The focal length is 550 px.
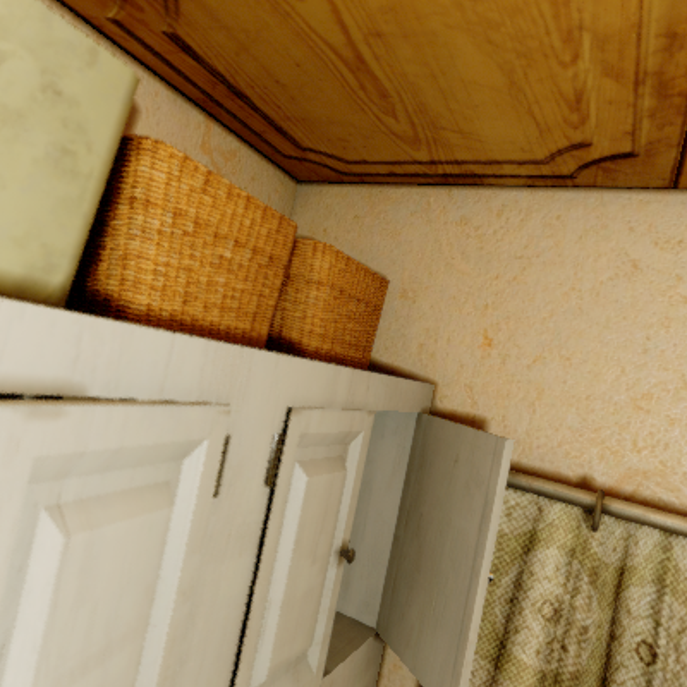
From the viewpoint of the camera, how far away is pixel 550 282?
115 centimetres

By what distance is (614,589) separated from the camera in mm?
975

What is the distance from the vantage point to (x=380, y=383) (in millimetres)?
911

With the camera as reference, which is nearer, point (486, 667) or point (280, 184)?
point (486, 667)

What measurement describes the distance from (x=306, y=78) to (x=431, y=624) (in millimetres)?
943

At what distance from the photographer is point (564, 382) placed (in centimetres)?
112

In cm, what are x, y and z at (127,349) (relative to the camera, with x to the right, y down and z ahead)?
(-17, 0, 43)

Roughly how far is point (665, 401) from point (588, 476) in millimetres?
195

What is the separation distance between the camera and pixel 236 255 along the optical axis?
697 millimetres

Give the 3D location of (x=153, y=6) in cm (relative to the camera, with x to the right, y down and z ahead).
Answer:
(-28, -49, 77)

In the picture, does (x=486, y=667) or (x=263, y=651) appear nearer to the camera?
(x=263, y=651)

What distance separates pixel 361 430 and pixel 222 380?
0.36 metres

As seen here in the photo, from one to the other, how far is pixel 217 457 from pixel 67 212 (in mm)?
266

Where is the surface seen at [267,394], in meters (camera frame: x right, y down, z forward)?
(-0.09, 0.06, 0.62)

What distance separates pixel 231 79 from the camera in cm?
95

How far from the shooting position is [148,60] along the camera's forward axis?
929 mm

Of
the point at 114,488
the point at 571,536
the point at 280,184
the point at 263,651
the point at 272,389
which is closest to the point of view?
the point at 114,488

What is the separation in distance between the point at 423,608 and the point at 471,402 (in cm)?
42

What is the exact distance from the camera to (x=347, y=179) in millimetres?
1353

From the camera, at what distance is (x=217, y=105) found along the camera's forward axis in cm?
106

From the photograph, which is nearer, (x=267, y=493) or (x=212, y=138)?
(x=267, y=493)

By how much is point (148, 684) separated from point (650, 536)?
813mm

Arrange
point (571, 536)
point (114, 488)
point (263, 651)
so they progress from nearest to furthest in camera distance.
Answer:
point (114, 488) < point (263, 651) < point (571, 536)
